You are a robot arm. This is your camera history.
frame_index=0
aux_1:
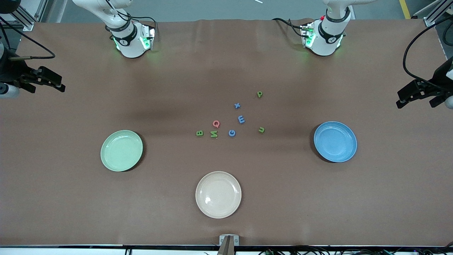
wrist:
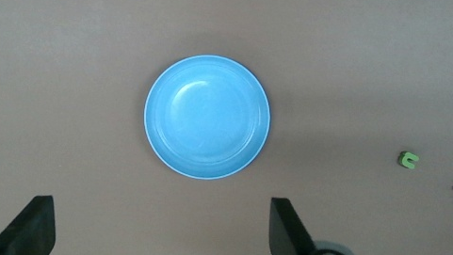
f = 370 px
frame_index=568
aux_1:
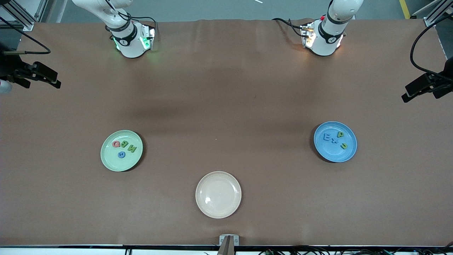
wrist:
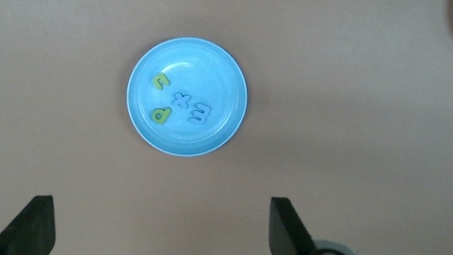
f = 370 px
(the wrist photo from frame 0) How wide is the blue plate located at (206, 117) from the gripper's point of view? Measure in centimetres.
about 20.1 cm
